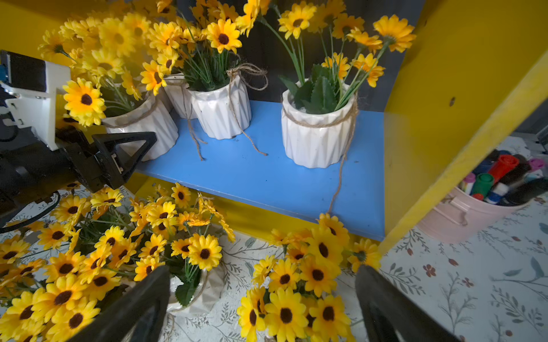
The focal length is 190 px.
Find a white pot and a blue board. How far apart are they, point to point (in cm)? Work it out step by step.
White pot: at (210, 102), depth ~ 28.4 cm
Blue board: at (238, 175), depth ~ 28.6 cm
Gap across the image ~ 10.8 cm
Depth gap = 28.6 - 28.4 = 0.2 cm
Straight-line distance = sqrt(gap across the image**2 + depth gap**2) = sqrt(10.8**2 + 0.2**2) = 10.8 cm
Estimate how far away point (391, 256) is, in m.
0.32
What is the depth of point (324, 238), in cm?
17.8
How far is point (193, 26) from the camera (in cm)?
26.4
